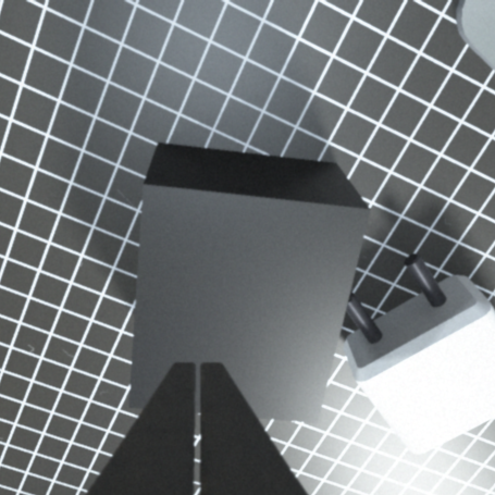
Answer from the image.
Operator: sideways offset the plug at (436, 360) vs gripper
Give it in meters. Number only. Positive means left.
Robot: -0.060
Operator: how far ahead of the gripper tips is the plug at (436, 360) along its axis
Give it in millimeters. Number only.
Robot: 50
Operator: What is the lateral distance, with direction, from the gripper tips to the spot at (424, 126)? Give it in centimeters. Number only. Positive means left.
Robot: -5.6
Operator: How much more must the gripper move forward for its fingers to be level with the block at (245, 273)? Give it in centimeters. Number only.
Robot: 3.7
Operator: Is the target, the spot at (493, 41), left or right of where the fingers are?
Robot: right
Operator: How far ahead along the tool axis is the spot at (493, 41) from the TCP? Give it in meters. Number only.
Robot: 0.066
